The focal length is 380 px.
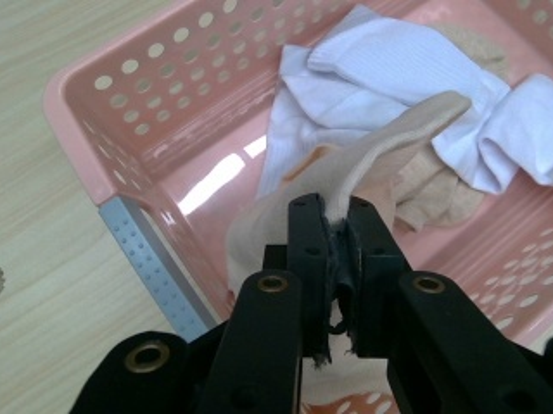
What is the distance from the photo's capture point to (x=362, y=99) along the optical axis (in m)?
0.214

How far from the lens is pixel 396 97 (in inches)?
8.47

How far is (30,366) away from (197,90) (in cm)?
19.0

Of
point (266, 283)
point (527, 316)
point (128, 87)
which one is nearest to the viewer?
point (266, 283)

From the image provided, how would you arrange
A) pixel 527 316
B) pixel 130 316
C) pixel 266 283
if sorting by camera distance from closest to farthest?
pixel 266 283, pixel 527 316, pixel 130 316

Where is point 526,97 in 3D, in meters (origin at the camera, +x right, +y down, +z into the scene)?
(0.161, -0.071, 0.233)

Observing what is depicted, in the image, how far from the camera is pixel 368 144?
118 mm

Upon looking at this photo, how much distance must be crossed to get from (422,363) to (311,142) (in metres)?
0.175

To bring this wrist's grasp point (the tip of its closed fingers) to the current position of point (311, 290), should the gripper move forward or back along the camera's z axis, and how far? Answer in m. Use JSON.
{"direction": "back", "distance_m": 0.031}

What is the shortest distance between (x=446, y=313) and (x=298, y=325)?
2.6 cm

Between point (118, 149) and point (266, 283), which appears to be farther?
point (118, 149)

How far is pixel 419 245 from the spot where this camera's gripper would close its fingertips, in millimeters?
135

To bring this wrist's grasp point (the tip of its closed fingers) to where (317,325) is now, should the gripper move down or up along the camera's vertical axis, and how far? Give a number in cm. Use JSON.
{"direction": "down", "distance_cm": 1.9}

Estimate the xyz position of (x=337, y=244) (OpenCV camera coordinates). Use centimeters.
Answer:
(1.7, 1.0, 10.1)

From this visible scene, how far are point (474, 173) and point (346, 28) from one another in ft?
0.412

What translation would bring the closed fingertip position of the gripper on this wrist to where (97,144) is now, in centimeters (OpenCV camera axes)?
(-9.7, -3.6, 6.2)

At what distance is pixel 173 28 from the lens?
0.186 meters

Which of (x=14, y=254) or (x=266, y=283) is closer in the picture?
(x=266, y=283)

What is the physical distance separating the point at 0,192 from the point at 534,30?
37.4cm

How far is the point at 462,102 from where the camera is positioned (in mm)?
118

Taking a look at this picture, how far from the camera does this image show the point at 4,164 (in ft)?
0.834

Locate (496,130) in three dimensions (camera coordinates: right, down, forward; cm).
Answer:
(13.1, -4.6, 21.6)

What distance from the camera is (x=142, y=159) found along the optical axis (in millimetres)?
242

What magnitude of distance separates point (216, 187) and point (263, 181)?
3.0 centimetres

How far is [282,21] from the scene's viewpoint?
9.04 inches

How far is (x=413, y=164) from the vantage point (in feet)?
0.703

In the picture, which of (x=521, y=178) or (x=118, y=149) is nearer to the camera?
(x=118, y=149)
